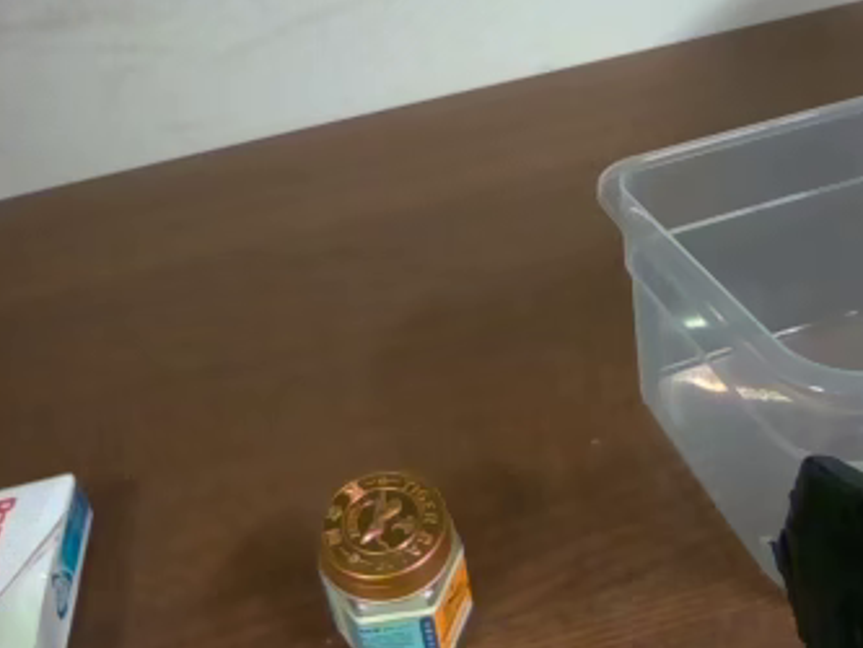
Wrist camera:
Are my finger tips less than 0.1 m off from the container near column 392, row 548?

No.

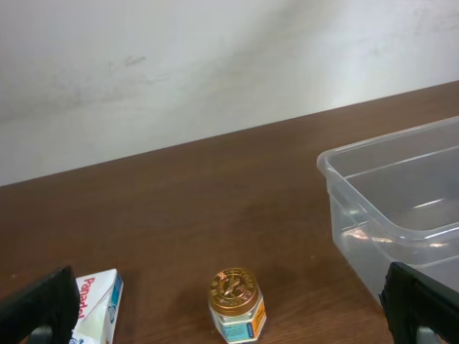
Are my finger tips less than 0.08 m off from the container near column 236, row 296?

No.

